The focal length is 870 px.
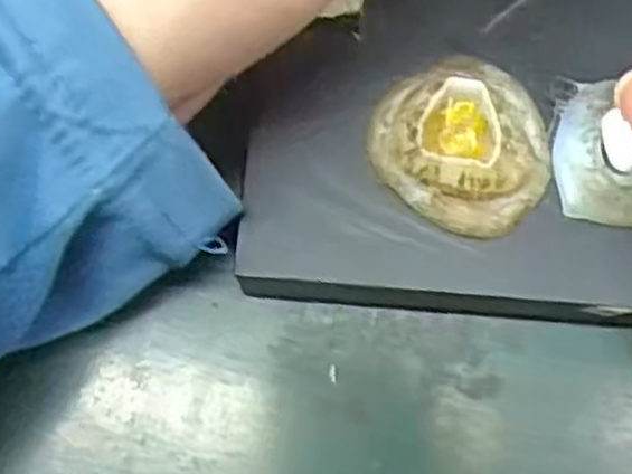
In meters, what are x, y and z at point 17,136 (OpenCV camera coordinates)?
(-0.053, -0.018, 0.156)

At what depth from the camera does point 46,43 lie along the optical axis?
0.503 feet

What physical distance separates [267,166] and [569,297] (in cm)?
7.7

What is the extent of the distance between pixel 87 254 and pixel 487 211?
88 mm

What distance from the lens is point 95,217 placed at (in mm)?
169

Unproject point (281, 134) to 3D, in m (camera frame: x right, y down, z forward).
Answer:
(-0.008, -0.024, 0.206)

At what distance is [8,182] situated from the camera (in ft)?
0.528

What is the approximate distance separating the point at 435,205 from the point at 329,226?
25 millimetres

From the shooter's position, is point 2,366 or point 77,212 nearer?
point 77,212

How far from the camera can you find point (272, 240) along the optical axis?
0.202m

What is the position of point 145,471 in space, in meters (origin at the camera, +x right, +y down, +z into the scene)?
(-0.041, 0.056, 0.208)

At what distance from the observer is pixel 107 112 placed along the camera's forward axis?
6.23 inches

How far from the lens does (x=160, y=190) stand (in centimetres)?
17.7

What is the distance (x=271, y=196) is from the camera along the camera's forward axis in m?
0.204

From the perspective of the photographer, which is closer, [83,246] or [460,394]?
[83,246]

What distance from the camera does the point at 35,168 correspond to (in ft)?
0.525

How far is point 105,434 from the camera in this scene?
0.691ft

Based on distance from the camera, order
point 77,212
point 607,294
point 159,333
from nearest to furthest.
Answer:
point 77,212 < point 607,294 < point 159,333

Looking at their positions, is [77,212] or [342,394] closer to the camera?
[77,212]

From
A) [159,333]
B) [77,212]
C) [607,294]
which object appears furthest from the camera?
[159,333]

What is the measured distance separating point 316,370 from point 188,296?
0.127 feet

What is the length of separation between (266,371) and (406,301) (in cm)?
3.9
